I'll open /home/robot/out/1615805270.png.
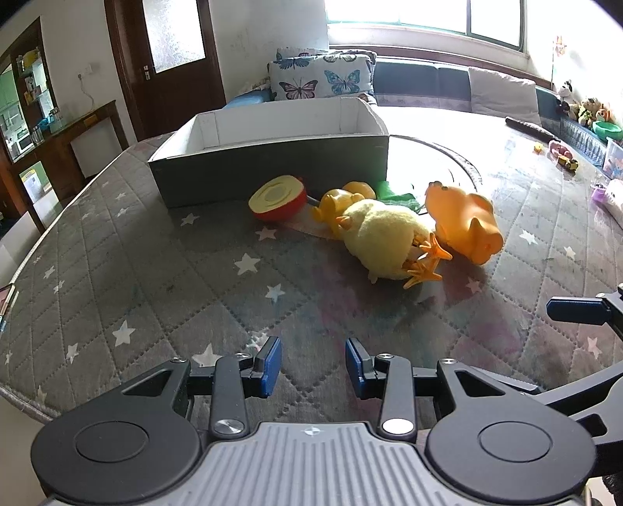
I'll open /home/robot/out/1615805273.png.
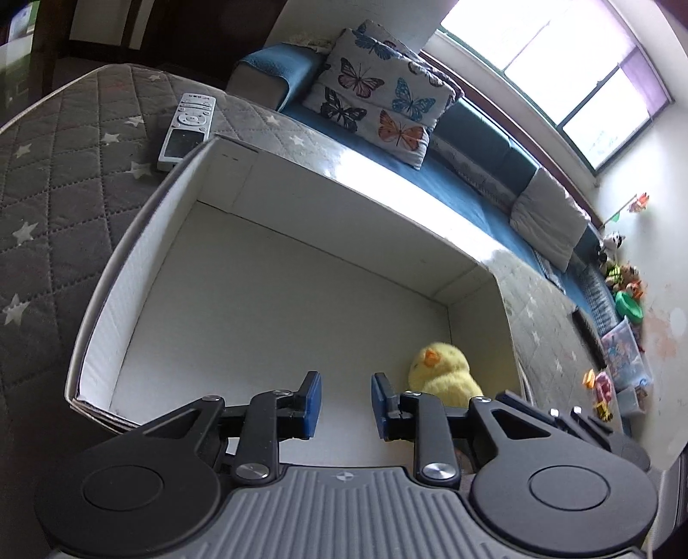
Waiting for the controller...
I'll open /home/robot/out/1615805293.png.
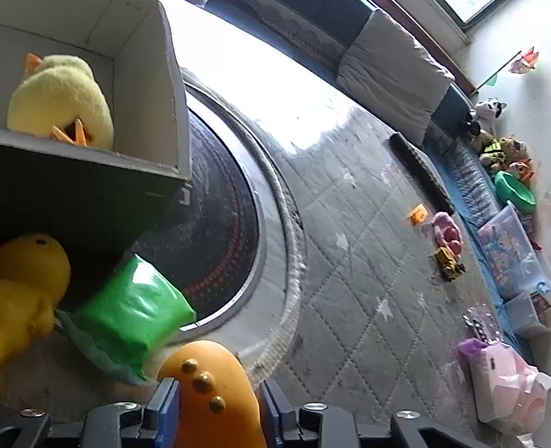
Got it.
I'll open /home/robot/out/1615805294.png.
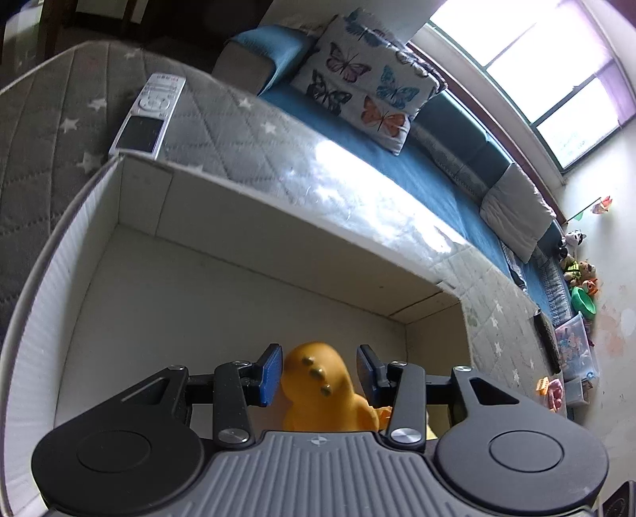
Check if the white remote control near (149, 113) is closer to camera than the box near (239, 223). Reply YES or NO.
NO
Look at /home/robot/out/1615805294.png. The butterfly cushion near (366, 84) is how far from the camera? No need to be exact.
1131 mm
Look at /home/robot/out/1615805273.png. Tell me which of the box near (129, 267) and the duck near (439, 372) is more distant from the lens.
the duck
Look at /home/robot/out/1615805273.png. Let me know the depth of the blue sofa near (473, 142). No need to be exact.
1533 mm
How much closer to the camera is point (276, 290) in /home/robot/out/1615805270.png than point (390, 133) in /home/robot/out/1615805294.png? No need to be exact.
1006 mm
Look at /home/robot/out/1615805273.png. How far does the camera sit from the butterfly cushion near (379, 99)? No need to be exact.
1215 mm
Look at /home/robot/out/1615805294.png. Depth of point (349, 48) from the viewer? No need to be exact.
1039 mm
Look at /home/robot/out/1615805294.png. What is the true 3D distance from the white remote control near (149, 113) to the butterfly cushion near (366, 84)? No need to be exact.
1232 mm
